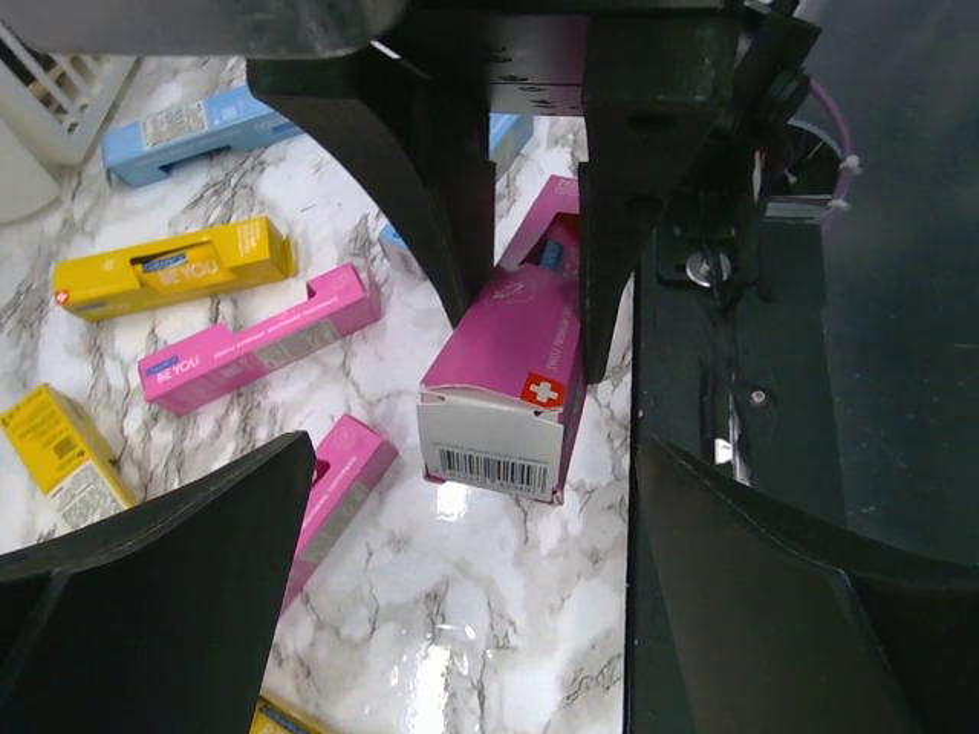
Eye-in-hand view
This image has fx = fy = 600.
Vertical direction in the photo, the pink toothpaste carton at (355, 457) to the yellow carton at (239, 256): up.
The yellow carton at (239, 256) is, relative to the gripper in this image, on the left.
